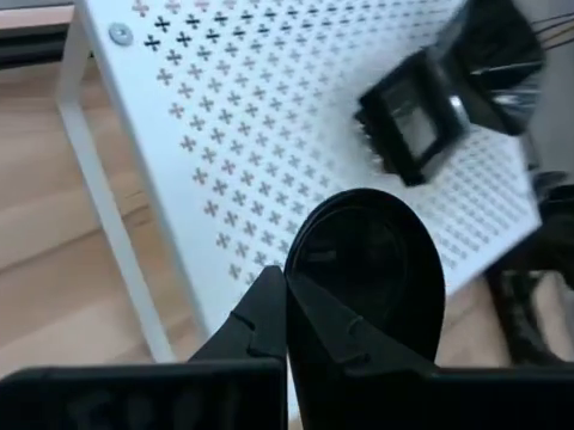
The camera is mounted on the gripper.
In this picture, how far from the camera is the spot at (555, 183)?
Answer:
68.1 cm
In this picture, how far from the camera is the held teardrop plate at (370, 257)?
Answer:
13.6 cm
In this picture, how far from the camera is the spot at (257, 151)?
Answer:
19.8 cm
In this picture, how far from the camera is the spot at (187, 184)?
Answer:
17.4 cm
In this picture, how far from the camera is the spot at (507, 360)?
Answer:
59.6 cm
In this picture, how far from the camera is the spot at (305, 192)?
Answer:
21.4 cm
